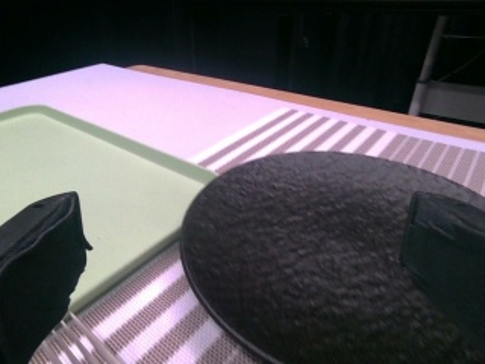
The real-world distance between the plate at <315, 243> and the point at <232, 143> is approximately 7 inches.
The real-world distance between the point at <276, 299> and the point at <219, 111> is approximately 13 inches.
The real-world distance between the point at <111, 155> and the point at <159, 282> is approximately 7 inches.
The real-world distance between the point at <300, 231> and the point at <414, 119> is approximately 13 inches.
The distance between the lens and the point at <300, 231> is 9 inches.
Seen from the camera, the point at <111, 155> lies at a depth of 13 inches.
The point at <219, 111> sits 18 inches from the camera.
